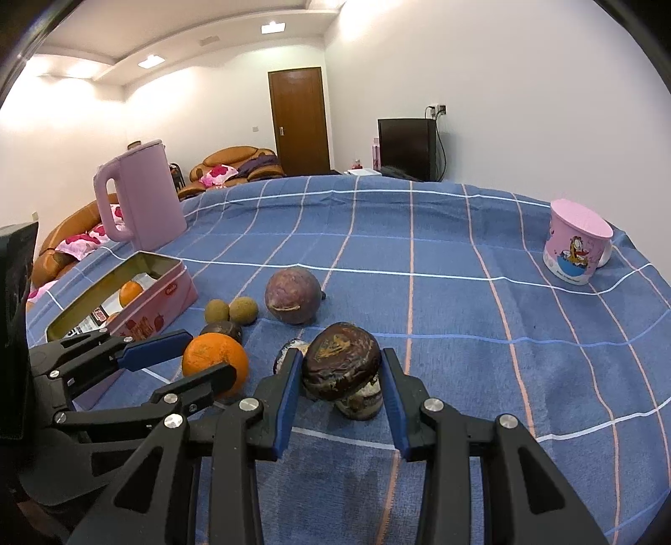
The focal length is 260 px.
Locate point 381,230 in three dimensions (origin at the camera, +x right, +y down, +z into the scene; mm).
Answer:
(63, -84, 363)

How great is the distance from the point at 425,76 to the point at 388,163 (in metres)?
0.798

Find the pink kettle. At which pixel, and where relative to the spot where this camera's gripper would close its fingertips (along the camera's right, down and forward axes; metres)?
(143,197), offset (-0.379, -0.212, 0.240)

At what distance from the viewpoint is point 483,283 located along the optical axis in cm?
24.5

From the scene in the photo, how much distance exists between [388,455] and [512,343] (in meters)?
0.135

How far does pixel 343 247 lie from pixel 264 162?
3449 mm

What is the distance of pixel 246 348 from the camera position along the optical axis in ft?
0.663

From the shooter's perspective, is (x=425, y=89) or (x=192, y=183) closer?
(x=425, y=89)

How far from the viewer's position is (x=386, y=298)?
0.242m

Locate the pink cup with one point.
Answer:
(577,247)

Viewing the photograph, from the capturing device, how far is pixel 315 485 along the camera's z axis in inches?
4.42

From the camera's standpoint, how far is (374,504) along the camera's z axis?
10.0cm

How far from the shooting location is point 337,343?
11.5cm

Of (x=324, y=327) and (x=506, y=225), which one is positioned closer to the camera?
(x=324, y=327)

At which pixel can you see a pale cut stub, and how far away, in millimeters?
(361, 405), 136 millimeters

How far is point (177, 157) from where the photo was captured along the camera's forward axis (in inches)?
127.74

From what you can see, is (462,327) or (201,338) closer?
(201,338)

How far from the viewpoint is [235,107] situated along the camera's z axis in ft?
10.297

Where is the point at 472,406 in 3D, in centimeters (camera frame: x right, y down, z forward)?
(8.8, 7.8, 14.1)

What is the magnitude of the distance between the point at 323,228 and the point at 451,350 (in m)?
0.268
